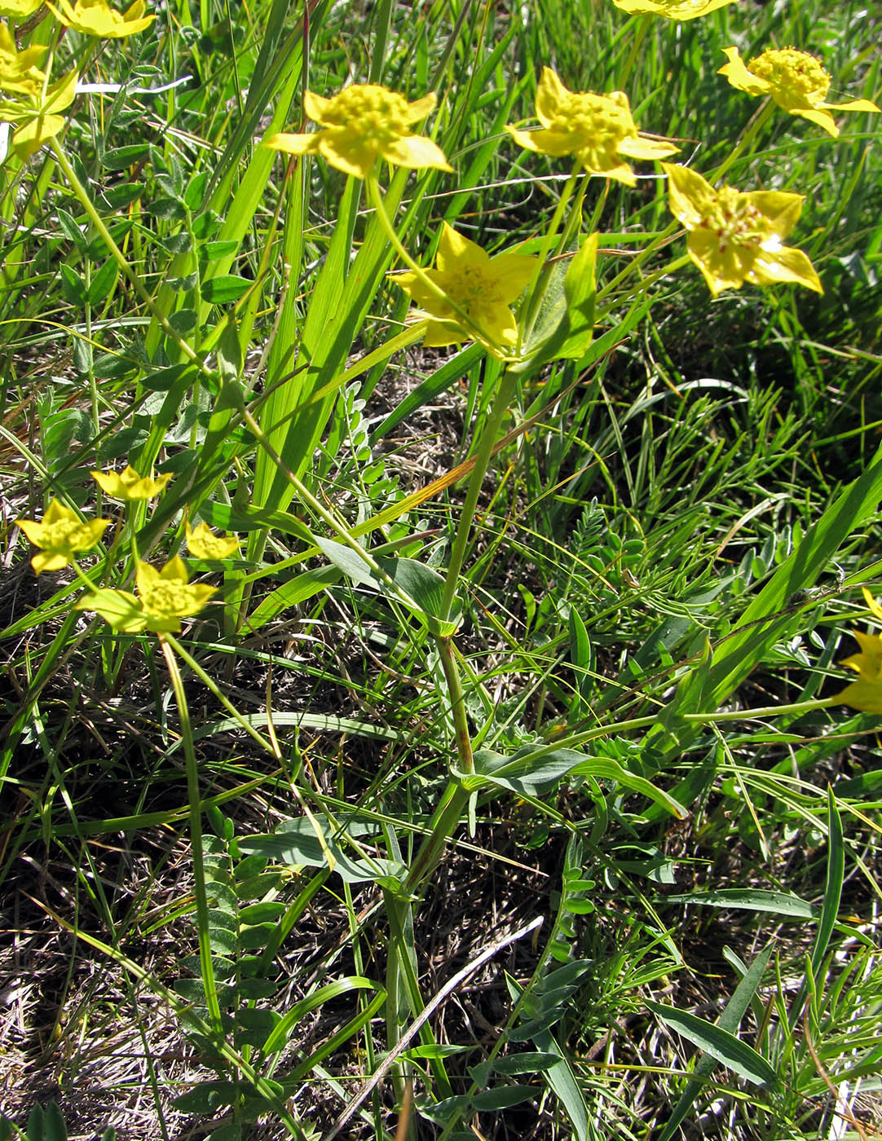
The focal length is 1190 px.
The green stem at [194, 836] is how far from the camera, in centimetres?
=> 17.8cm
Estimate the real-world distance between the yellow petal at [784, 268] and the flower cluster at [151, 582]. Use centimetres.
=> 10.7cm
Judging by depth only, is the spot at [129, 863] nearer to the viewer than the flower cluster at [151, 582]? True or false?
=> false
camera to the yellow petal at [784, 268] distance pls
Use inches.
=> 7.1in
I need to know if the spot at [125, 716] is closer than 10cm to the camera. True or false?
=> false
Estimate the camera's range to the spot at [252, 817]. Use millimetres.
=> 245mm
